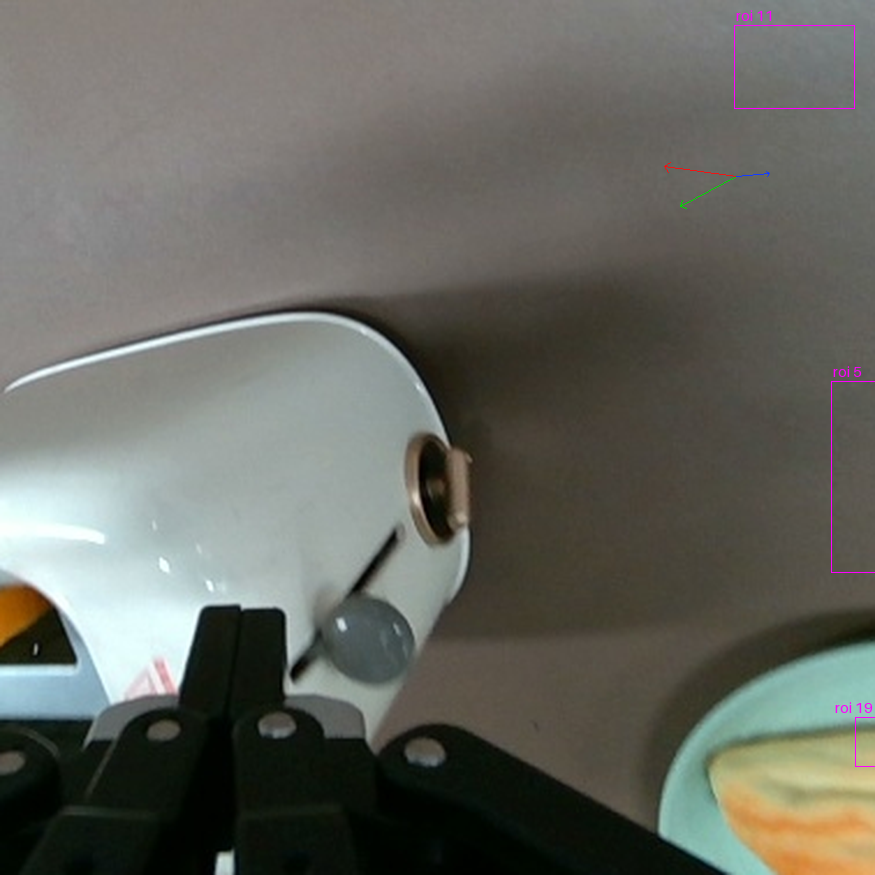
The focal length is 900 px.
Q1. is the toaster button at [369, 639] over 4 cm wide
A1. No

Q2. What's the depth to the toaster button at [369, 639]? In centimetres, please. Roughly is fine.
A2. 22 cm

